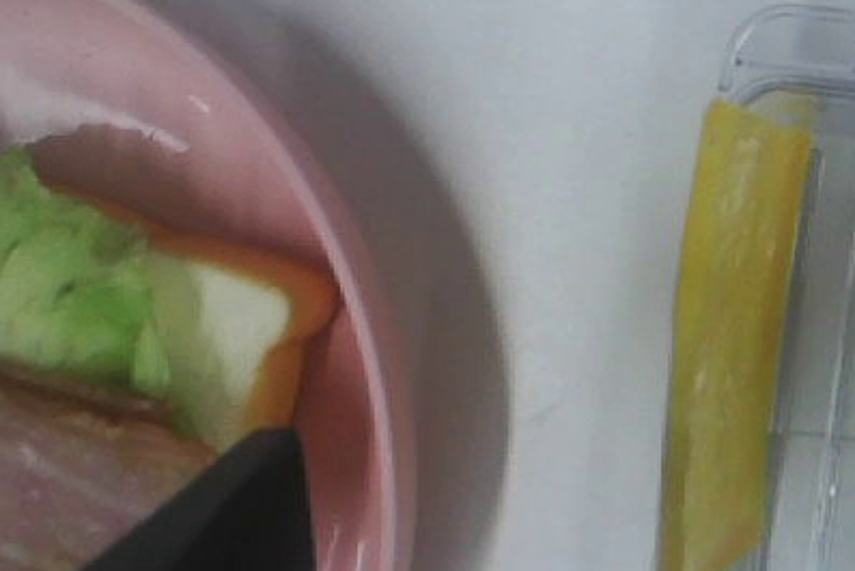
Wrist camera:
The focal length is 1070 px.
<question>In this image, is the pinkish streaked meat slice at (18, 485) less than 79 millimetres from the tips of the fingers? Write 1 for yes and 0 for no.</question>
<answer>0</answer>
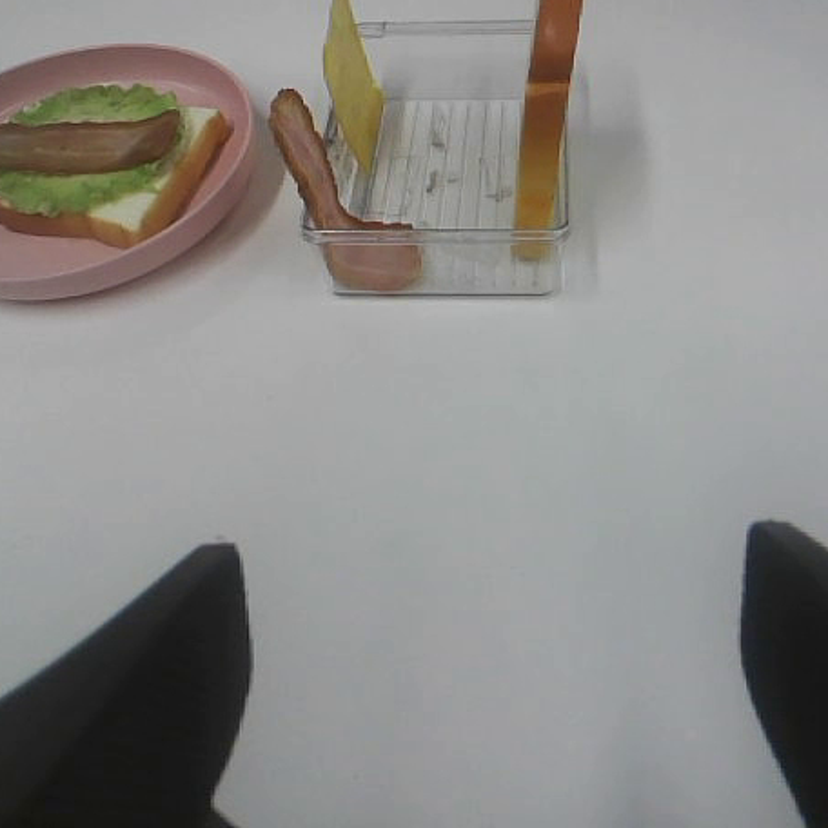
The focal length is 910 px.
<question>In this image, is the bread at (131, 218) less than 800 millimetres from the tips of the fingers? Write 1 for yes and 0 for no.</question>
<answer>1</answer>
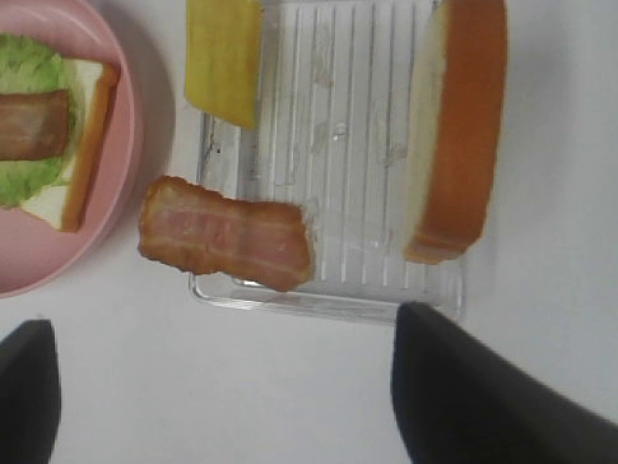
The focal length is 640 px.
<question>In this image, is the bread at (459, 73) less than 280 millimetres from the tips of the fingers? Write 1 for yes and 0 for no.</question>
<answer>1</answer>
